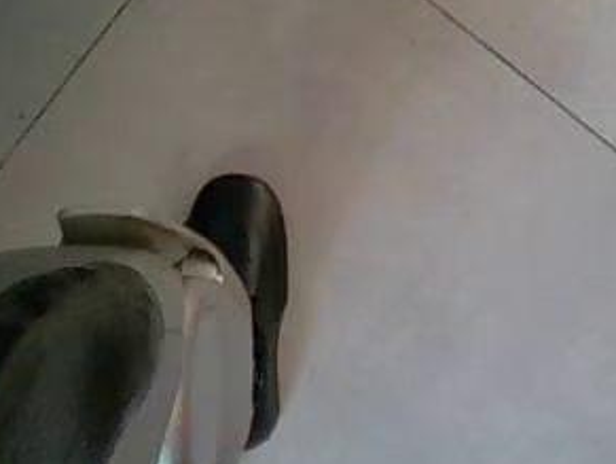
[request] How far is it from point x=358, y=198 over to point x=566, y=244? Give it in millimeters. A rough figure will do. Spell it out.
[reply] One hundred fifty-four millimetres.
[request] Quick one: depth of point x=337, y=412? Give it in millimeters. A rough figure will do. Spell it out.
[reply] Six hundred twenty-nine millimetres.
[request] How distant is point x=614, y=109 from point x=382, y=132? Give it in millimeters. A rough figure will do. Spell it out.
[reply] One hundred sixty-eight millimetres.
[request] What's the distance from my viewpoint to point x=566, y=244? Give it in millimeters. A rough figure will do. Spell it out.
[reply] Six hundred eight millimetres.
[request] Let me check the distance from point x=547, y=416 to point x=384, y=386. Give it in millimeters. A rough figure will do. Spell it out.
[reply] One hundred twenty-one millimetres.
